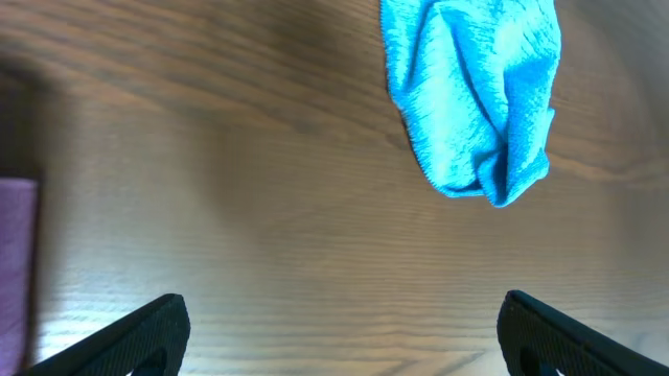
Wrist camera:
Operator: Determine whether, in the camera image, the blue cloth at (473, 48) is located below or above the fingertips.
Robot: In the camera image, the blue cloth at (473, 48) is above the fingertips.
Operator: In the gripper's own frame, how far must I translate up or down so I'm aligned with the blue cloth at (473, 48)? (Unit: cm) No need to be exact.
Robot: The gripper should go 5 cm up.
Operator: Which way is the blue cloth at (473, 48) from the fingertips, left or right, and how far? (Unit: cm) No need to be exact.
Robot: 12 cm to the right, roughly.
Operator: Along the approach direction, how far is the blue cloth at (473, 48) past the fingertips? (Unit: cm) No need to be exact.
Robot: 25 cm in the pointing direction.
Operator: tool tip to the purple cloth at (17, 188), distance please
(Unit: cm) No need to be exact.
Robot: 19 cm from the fingertips.
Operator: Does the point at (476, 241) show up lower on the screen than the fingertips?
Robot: No.
